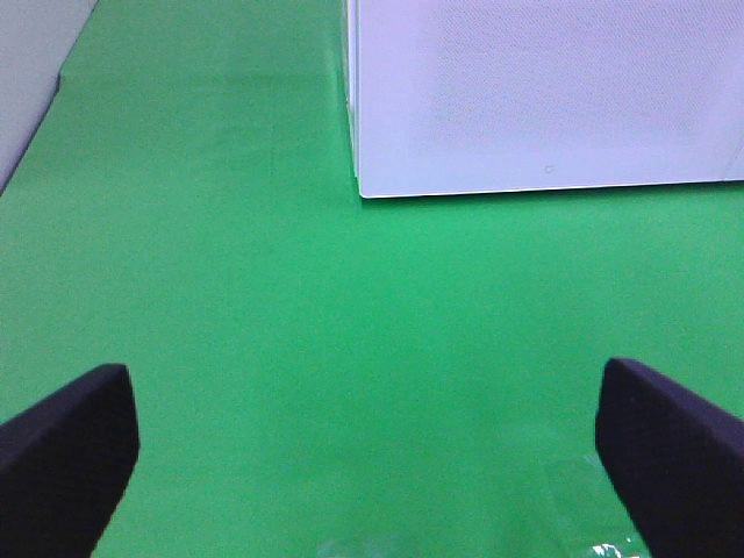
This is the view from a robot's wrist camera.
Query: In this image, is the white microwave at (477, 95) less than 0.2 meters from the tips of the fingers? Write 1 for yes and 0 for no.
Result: 0
